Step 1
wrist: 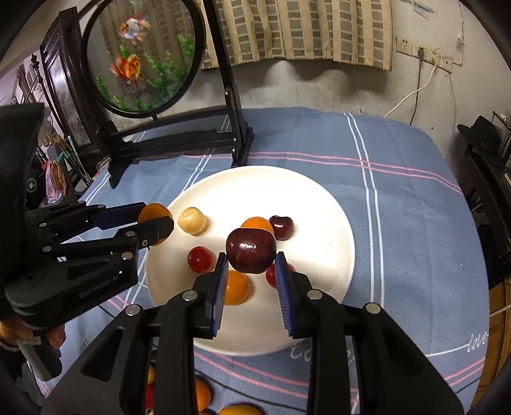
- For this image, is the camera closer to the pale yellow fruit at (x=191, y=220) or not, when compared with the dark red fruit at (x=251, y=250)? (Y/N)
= N
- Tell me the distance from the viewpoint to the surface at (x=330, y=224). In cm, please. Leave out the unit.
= 22.8
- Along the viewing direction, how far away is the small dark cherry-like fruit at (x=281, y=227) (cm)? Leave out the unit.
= 23.4
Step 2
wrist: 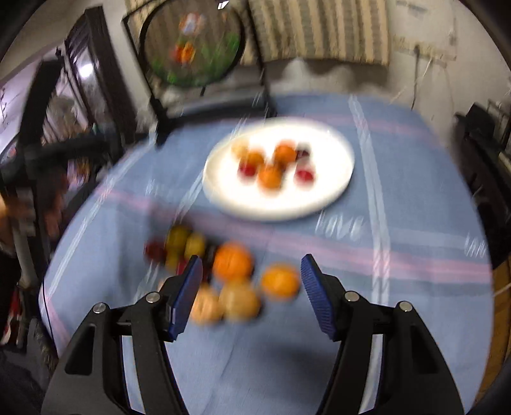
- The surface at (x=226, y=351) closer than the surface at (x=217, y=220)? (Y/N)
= Y
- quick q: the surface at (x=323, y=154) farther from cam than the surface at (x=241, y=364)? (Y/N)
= Y
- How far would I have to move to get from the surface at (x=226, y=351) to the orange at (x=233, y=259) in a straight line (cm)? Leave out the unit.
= 11.0
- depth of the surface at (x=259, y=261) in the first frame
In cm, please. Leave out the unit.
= 12.0
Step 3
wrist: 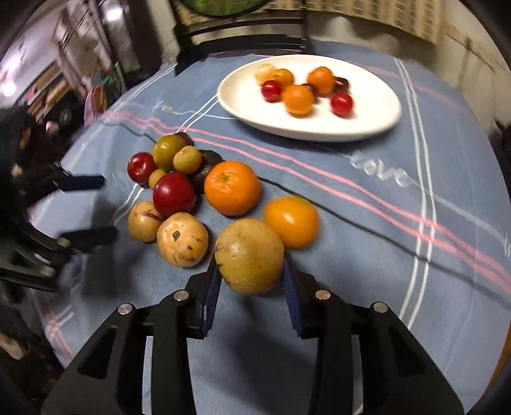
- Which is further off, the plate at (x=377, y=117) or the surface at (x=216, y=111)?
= surface at (x=216, y=111)
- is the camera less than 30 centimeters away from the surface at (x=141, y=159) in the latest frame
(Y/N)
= Y
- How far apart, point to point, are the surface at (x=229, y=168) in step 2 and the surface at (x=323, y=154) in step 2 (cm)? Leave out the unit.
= 18.0
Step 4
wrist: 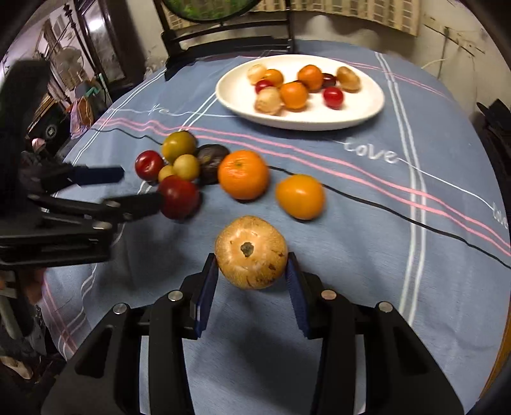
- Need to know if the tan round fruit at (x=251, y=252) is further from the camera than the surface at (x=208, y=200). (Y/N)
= N
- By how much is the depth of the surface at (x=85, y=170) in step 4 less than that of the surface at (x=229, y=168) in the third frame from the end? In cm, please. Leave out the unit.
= 24.1
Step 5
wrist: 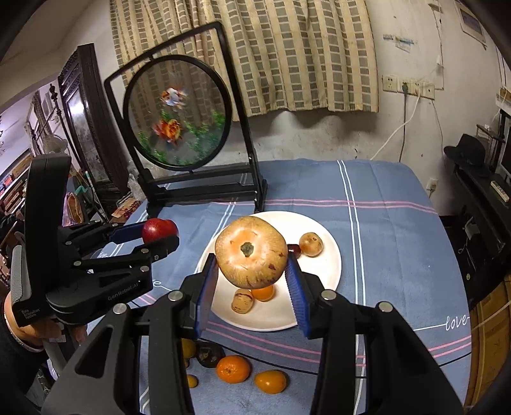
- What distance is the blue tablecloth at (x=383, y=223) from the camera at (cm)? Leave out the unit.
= 34.7
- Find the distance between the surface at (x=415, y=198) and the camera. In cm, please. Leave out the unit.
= 37.2
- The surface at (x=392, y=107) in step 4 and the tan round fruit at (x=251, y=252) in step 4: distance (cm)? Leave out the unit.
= 30.4
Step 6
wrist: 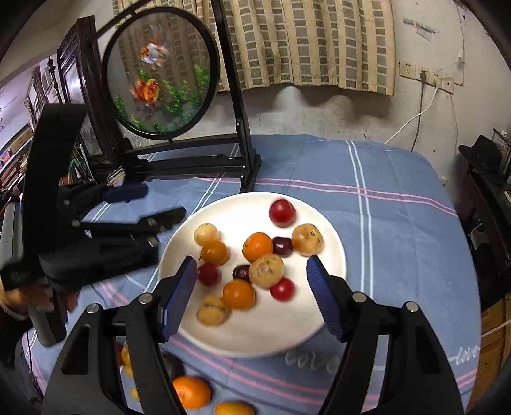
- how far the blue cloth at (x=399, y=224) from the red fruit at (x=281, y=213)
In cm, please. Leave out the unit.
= 20.1
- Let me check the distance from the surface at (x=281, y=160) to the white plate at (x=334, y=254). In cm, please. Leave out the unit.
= 26.5
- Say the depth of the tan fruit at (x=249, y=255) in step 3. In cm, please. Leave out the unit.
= 9.9
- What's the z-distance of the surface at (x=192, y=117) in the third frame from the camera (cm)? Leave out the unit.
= 26.5
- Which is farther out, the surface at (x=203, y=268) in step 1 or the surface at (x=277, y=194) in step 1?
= surface at (x=277, y=194) in step 1
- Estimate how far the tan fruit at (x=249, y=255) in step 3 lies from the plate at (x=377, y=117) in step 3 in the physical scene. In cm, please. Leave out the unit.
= 22.4
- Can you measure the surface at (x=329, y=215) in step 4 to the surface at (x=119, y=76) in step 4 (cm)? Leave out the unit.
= 189.3
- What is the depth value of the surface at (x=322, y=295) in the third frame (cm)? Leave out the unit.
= 7.4
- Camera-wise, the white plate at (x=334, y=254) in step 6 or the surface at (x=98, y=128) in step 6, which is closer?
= white plate at (x=334, y=254) in step 6
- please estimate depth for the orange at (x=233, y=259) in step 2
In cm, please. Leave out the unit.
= 21.5
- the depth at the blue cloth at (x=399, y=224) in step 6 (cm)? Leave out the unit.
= 25.6
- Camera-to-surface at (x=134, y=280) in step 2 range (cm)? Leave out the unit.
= 25.5
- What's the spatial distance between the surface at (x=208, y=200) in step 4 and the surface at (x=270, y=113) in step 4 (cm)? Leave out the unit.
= 13.0
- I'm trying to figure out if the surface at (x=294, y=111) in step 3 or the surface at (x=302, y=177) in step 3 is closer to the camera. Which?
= surface at (x=302, y=177) in step 3
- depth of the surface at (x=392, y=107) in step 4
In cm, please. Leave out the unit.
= 21.8
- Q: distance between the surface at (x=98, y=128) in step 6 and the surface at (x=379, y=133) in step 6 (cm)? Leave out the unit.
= 185.5
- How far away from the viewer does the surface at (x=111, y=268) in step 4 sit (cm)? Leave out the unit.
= 17.1
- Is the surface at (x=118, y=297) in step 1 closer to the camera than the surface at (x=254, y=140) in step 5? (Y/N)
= Y
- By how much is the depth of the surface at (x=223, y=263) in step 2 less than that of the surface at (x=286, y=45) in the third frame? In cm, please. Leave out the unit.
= 11.8
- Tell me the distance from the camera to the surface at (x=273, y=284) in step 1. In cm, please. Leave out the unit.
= 19.4
